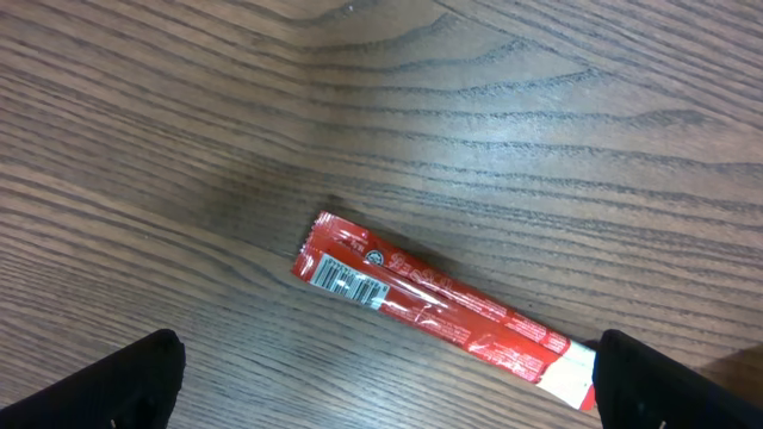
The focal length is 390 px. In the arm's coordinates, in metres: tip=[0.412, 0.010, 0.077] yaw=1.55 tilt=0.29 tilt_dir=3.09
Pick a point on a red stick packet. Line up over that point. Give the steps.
Red stick packet: pixel (329, 266)
Where the gripper would land: (379, 265)
Error right in the picture ≈ -0.022 m
Error up in the picture ≈ 0.000 m
Picture right, in the arm's axes = (cos(yaw), sin(yaw)) = (cos(1.55), sin(1.55)) = (0.021, 1.000)
Picture up, in the arm's axes = (-sin(yaw), cos(yaw)) = (-1.000, 0.021)
Move = error right * picture right + error up * picture up = -0.022 * (0.021, 1.000) + 0.000 * (-1.000, 0.021) = (0.000, -0.022) m
Goal = tip + move = (0.412, 0.010) + (0.000, -0.022) = (0.412, -0.012) m
Distance to move = sqrt(0.000^2 + (-0.022)^2) = 0.022 m
Already lined up (within 0.02 m)? 0.022 >= 0.02, so no
